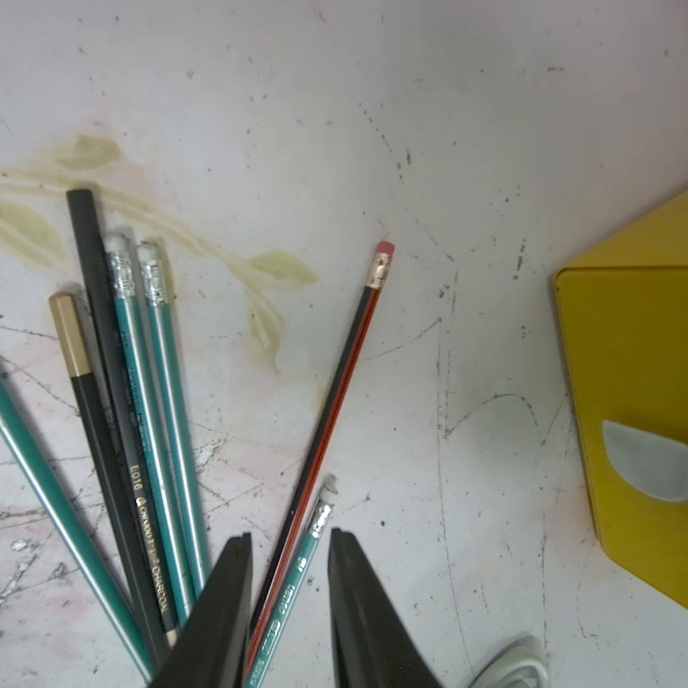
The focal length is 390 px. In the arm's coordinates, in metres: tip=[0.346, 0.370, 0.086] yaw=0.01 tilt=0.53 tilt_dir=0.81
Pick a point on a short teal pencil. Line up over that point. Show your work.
Short teal pencil: at (313, 525)
Going straight down, the gripper lands at: (228, 457)
Offset right in the picture ≈ 0.037 m
Offset up in the picture ≈ -0.033 m
Picture right, in the arm's axes = (cos(yaw), sin(yaw)) = (cos(0.01), sin(0.01)) = (1.000, 0.010)
Picture up, in the arm's axes = (-sin(yaw), cos(yaw)) = (-0.010, 1.000)
Move = offset right · picture right + offset up · picture up = 0.037 · (1.000, 0.010) + (-0.033) · (-0.010, 1.000) = (0.037, -0.033) m
New position = tip + move = (0.346, 0.370) + (0.037, -0.033) = (0.383, 0.337) m
Distance to move = √(0.037² + (-0.033)²) = 0.050 m
Lined up to begin with (within 0.02 m)? 0.050 ≥ 0.02, so no
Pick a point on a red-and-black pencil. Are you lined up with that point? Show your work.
Red-and-black pencil: at (344, 387)
Going straight down, the gripper lands at: (228, 457)
Offset right in the picture ≈ 0.048 m
Offset up in the picture ≈ 0.024 m
Picture right, in the arm's axes = (cos(yaw), sin(yaw)) = (cos(0.01), sin(0.01)) = (1.000, 0.010)
Picture up, in the arm's axes = (-sin(yaw), cos(yaw)) = (-0.010, 1.000)
Move = offset right · picture right + offset up · picture up = 0.048 · (1.000, 0.010) + 0.024 · (-0.010, 1.000) = (0.048, 0.024) m
New position = tip + move = (0.346, 0.370) + (0.048, 0.024) = (0.394, 0.394) m
Distance to move = √(0.048² + 0.024²) = 0.054 m
Lined up (within 0.02 m)? 0.054 ≥ 0.02, so no
